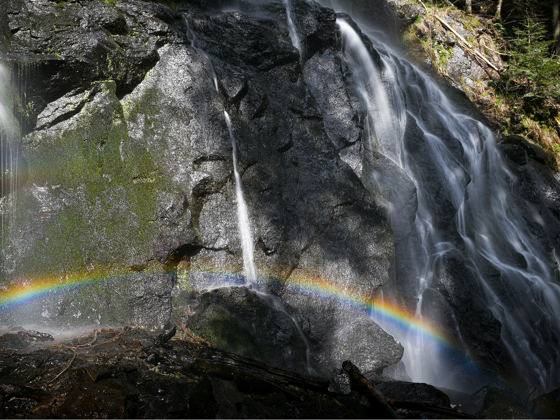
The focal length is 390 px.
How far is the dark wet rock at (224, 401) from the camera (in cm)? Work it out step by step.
Edges: (226, 380), (226, 419)
Physical size ≈ 31.4 cm
Size in the image = 419 - 380 = 39 px
Depth = focal length · physical size / size in the image = 390 · 31.4 / 39 = 314.0 cm
